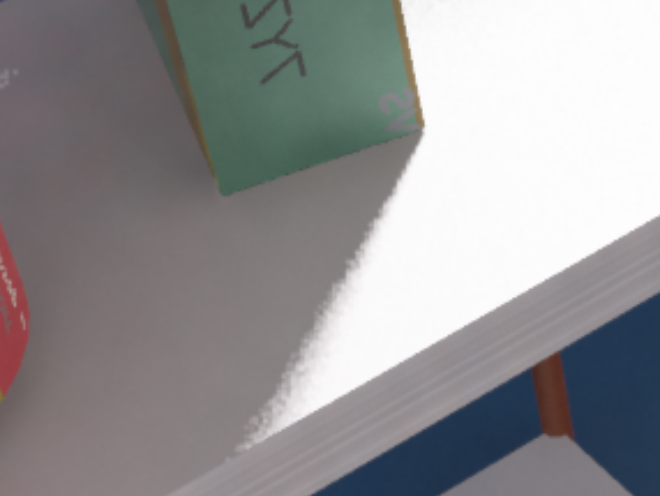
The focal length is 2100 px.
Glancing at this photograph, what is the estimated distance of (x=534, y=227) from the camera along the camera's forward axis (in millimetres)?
389

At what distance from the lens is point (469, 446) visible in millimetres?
692

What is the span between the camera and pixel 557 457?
2.155 ft

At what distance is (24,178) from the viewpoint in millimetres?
429

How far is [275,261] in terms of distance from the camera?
395mm

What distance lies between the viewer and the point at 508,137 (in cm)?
41.0
